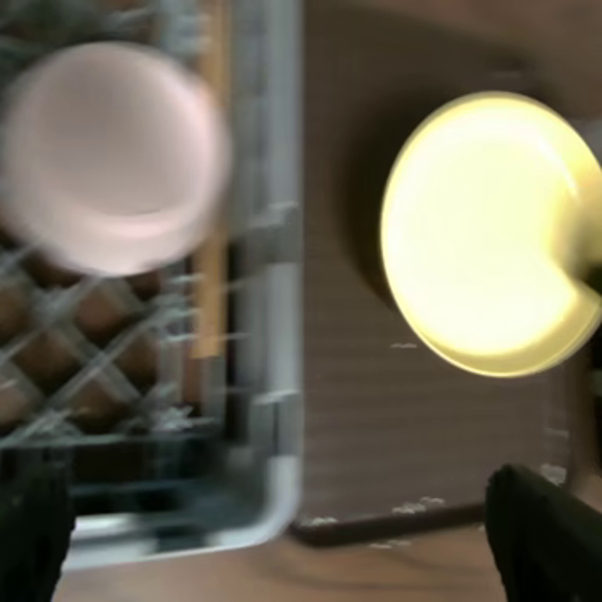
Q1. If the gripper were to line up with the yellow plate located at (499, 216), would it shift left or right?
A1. Right

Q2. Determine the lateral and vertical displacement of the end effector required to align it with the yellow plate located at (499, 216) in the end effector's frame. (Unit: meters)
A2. Right 0.177 meters, then down 0.054 meters

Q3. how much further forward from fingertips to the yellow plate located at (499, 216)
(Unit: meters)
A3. Approx. 0.338 meters

